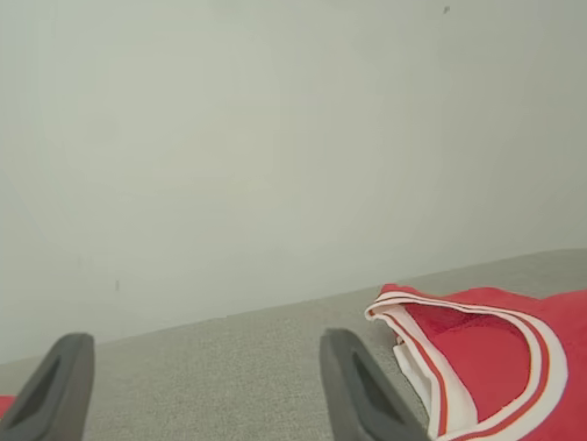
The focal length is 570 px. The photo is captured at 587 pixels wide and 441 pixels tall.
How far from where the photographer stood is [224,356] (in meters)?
0.394

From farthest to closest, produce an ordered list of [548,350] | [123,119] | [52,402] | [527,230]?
[527,230] > [123,119] > [548,350] > [52,402]

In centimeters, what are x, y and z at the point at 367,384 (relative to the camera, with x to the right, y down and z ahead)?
(1.3, 2.8, 9.6)

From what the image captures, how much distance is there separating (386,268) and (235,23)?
0.291 m

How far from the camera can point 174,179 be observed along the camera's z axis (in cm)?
59.8

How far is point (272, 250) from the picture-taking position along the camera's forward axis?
2.049 ft

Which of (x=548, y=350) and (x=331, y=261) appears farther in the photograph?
(x=331, y=261)

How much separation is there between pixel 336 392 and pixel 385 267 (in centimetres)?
55.6

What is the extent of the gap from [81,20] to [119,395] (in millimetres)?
371

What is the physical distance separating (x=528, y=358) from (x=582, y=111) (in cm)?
42.5

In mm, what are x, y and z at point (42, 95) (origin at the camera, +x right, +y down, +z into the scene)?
(-246, -123, 566)

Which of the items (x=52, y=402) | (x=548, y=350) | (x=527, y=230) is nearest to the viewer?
(x=52, y=402)

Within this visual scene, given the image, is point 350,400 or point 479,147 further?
point 479,147

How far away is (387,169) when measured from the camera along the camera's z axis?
62.3 cm

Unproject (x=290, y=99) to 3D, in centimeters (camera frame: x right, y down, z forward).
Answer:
(-0.5, -11.7, 59.7)

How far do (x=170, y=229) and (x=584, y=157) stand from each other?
0.437 metres

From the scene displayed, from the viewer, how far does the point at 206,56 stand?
580 mm

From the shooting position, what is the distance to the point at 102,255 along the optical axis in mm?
604

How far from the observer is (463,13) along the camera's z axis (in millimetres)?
603

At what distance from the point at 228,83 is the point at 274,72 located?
1.81 inches

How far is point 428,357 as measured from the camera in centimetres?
32.1

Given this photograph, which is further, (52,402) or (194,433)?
(194,433)

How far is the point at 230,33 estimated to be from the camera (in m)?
0.579
